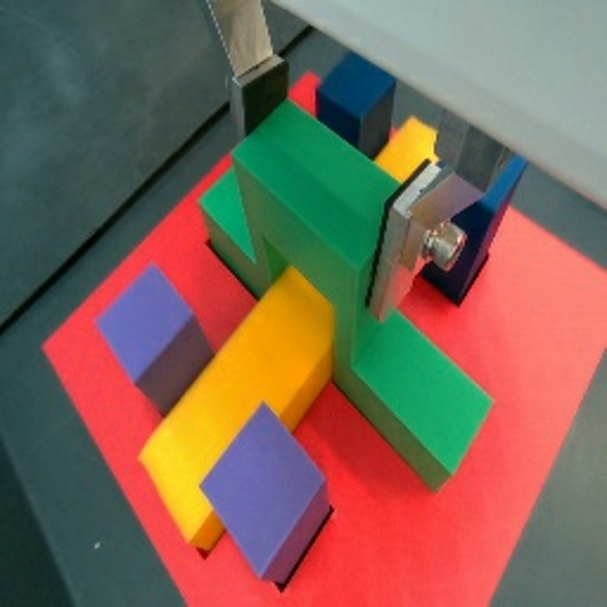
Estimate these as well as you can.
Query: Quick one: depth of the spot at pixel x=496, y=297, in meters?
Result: Around 0.198 meters
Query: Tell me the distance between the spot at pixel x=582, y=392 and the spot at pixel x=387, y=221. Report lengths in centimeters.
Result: Around 13.6 centimeters
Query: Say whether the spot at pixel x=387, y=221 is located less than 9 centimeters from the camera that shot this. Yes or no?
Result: No
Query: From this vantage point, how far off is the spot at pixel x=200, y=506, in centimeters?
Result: Around 14.6 centimeters
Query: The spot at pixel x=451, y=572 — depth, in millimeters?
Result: Around 153 millimeters
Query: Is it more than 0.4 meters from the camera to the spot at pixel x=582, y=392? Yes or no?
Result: No
